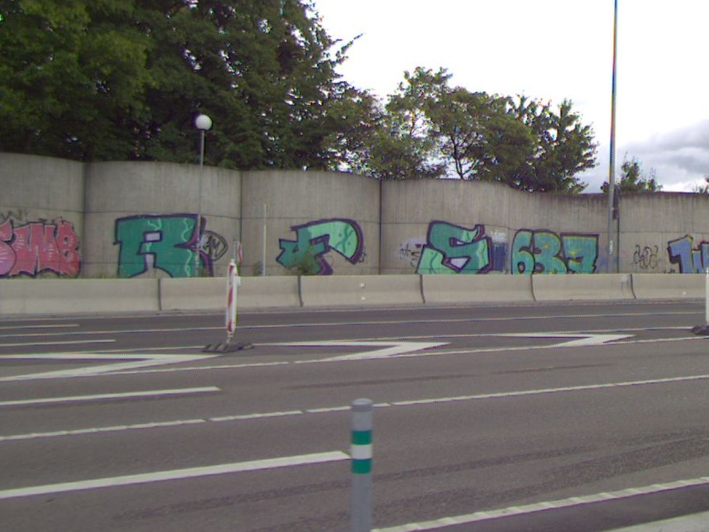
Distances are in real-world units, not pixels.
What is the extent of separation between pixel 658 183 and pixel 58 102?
78.2ft

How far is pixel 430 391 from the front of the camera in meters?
9.04

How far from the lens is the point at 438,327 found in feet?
52.9

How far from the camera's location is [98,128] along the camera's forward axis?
95.1 feet

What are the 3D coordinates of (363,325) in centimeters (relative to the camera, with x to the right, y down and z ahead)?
(21, 109, 1645)

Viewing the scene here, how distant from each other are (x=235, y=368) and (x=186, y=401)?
8.05 ft

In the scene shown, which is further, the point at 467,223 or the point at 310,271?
the point at 467,223

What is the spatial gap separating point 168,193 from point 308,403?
19.8 m

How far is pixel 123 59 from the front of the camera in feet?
85.4

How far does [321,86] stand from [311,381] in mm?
22431

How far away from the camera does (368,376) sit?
9.99m

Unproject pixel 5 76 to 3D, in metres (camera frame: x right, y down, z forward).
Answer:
(-9.23, -4.90, 24.03)

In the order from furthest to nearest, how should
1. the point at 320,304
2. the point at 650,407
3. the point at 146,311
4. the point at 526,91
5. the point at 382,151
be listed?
the point at 526,91 > the point at 382,151 > the point at 320,304 > the point at 146,311 > the point at 650,407

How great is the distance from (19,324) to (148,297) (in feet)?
15.3

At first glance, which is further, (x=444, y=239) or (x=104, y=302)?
(x=444, y=239)

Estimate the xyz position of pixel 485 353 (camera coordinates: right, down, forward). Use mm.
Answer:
(1929, 1227, 12242)

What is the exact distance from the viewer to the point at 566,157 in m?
37.9

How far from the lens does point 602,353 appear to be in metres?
12.1

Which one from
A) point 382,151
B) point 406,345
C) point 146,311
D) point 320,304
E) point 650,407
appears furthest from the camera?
point 382,151

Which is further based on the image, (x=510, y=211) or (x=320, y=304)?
(x=510, y=211)

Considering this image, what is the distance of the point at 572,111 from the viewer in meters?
38.8

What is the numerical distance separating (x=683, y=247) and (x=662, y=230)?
3.53 ft

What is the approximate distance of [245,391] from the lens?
918 centimetres
